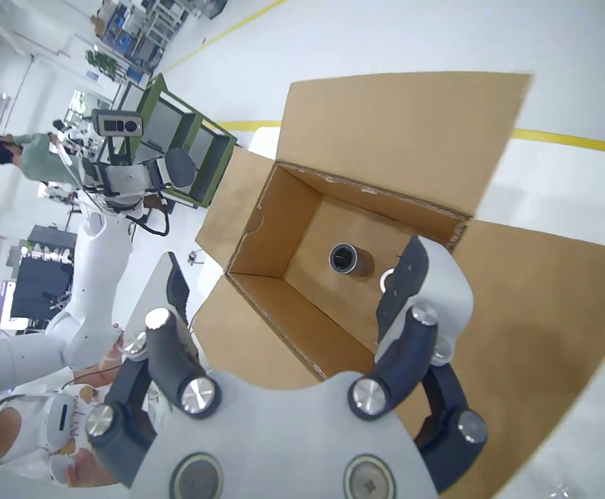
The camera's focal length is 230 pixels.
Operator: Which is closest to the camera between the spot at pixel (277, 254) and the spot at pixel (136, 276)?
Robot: The spot at pixel (277, 254)
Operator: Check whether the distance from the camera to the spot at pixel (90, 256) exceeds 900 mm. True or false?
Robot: False
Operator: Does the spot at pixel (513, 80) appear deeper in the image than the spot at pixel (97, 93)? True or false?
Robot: False
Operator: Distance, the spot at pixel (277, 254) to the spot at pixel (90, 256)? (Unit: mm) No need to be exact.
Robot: 349 mm
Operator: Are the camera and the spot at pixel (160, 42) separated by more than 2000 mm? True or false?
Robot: True
